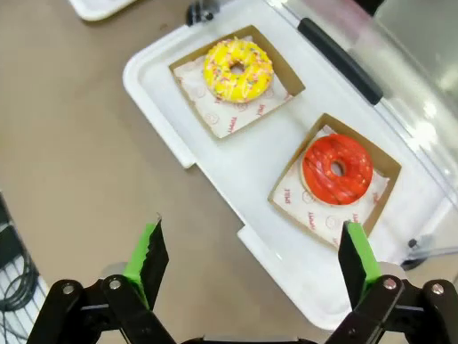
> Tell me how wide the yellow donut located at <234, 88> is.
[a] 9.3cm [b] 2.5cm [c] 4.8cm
a
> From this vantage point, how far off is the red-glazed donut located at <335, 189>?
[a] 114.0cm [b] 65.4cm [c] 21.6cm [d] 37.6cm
d
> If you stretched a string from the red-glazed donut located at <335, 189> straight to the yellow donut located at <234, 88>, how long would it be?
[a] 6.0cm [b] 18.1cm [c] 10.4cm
b
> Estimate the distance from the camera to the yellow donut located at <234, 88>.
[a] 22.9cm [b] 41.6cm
b
